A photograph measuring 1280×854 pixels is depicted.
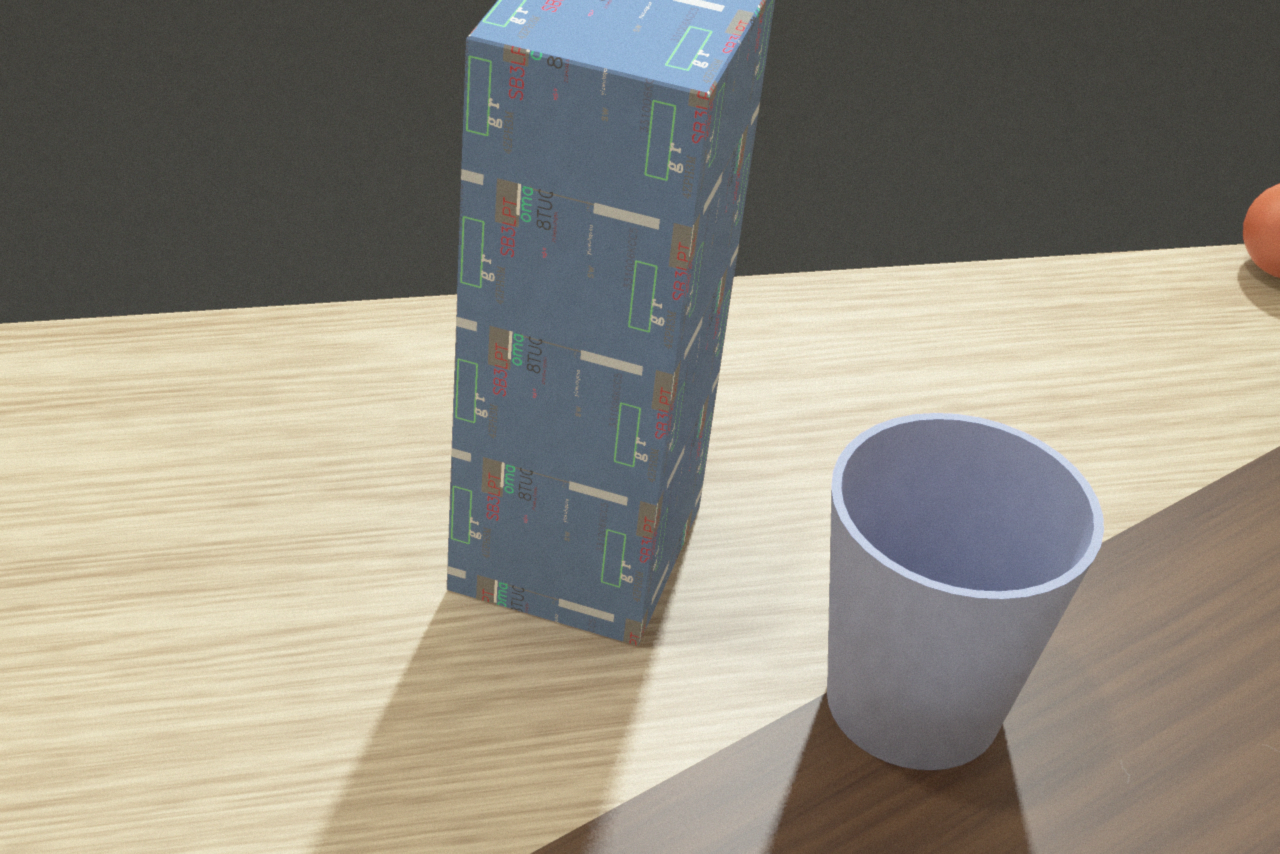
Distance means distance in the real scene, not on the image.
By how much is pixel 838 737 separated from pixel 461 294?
19.0 cm

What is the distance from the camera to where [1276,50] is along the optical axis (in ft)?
9.361

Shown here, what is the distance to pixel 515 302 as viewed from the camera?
1.913 feet

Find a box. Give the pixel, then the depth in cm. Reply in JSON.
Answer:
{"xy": [594, 294], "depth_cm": 57.2}

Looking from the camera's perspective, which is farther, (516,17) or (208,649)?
(208,649)

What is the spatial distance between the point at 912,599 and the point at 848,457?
2.16 inches

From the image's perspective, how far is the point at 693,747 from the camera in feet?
2.054

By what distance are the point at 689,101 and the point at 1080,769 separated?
0.261 m

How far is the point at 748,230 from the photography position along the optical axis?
237.2 centimetres

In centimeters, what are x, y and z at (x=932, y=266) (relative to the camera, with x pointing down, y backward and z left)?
(-7.0, -84.6, -12.7)

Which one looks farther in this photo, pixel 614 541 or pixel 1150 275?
pixel 1150 275

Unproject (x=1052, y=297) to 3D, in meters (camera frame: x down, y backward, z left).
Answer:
(-0.056, -0.836, -0.177)

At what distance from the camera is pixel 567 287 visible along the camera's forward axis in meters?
0.574

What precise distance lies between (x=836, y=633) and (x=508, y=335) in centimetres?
13.9

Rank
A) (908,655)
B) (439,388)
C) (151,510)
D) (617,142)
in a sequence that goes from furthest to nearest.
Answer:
(439,388), (151,510), (908,655), (617,142)

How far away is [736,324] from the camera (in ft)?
2.628

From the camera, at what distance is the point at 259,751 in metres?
0.609

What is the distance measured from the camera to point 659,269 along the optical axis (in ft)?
1.835
